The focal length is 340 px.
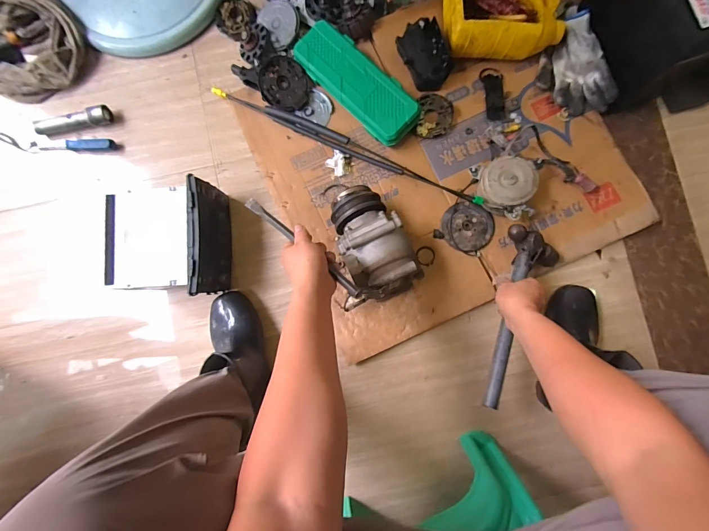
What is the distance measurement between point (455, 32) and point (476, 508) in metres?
0.816

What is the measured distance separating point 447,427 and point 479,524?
0.206 meters

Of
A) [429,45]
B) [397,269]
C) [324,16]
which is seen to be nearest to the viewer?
[397,269]

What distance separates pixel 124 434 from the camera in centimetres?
30.8

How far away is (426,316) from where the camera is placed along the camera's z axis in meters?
0.678

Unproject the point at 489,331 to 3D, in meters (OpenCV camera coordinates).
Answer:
(0.271, 0.131, 0.679)

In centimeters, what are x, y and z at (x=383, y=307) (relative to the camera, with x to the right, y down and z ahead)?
(5.9, 8.5, 68.6)

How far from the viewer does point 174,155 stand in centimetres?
74.8

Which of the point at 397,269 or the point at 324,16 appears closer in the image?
the point at 397,269

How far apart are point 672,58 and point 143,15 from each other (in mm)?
1045

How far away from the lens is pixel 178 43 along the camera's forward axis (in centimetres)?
76.7

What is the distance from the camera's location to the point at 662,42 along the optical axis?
1.930 feet

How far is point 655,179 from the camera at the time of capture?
70.5cm

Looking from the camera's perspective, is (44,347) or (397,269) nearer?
(397,269)

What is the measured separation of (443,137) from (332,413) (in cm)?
60.6

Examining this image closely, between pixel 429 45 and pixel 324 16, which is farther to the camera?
pixel 324 16

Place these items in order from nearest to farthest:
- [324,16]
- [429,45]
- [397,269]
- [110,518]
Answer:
[110,518] → [397,269] → [429,45] → [324,16]

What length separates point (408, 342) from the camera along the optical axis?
684 millimetres

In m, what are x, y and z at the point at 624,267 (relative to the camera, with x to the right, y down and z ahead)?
(0.566, 0.004, 0.710)

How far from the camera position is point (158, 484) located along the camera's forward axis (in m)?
0.263

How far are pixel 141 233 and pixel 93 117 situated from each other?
1.040ft

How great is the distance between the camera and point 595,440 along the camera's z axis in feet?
1.125

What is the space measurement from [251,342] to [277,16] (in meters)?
0.693
